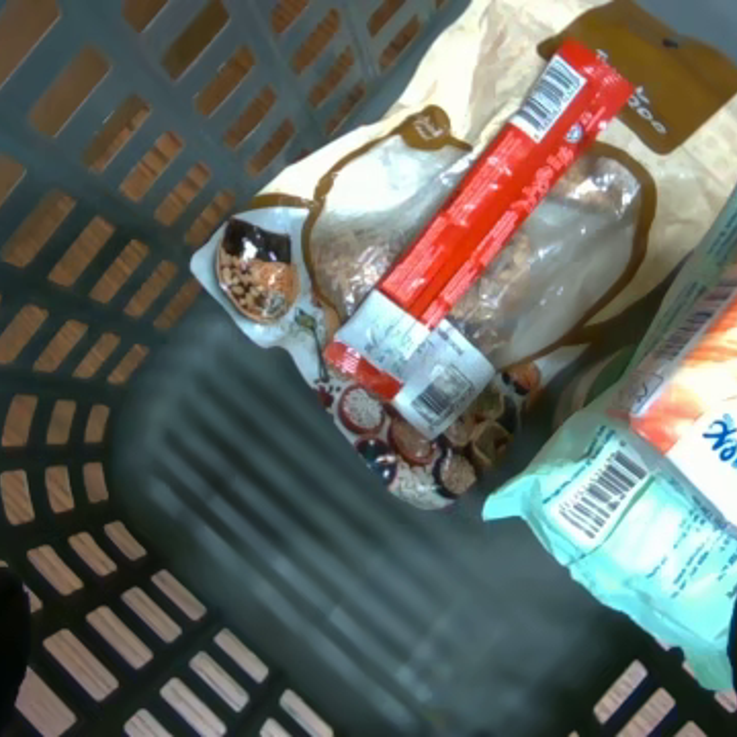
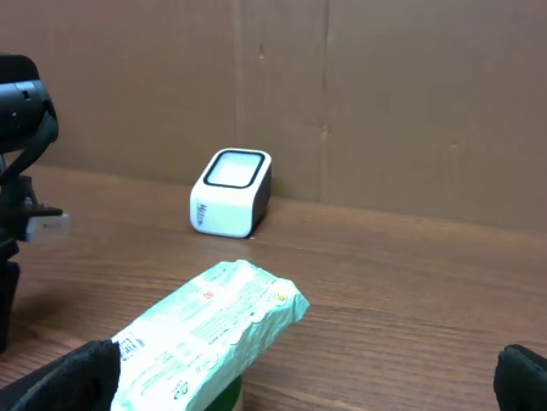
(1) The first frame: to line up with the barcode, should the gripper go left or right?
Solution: right
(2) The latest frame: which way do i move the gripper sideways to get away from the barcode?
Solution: right
